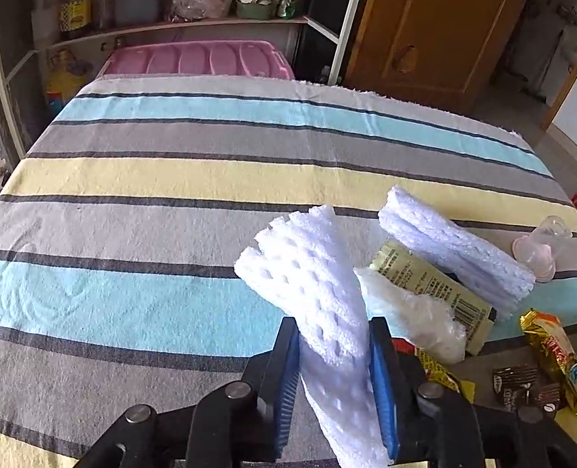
Distance, the spot at pixel (291, 17) to the spot at pixel (486, 324) (cm)? 118.1
If you stretched a string from the spot at pixel (353, 66) straight to the spot at pixel (295, 307), how long would it be (cm)? 115.6
Estimate how far from the lens the spot at pixel (353, 66) is. I need it in cm. 106.1
Need depth of the spot at pixel (286, 47) from the camera. I need it in cm. 113.4
Check which of the spot at pixel (442, 124) and the spot at pixel (295, 307) is farther from the camera. spot at pixel (442, 124)
The spot at pixel (440, 182) — depth (cm)? 26.4
Which is further off, the spot at pixel (486, 324) or the spot at pixel (291, 17)? spot at pixel (291, 17)
